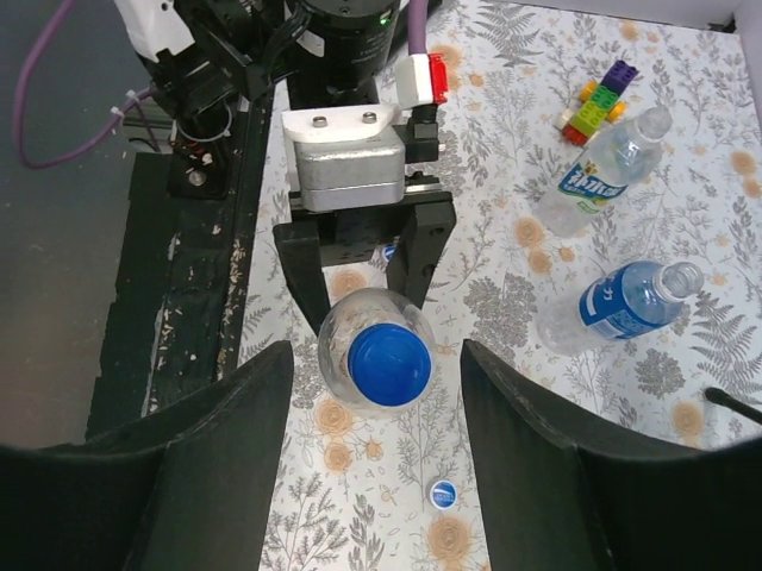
Which side of the bottle at (623, 155), right or left from the camera's view, can a gripper come in from sideways with no risk of bumping the blue cap at (387, 359)? Answer: right
If the bottle at (623, 155) were shoved to the left across the picture, would it head toward the middle or the edge? Answer: the middle
Suppose a person claims the bottle at (623, 155) is farther from the lens than the blue cap at (387, 359). Is that person right or wrong? Answer: right
If I tell someone to run a cable straight from the camera to one object, which needs less cable, the blue cap at (387, 359) or the bottle at (623, 155)? Answer: the blue cap
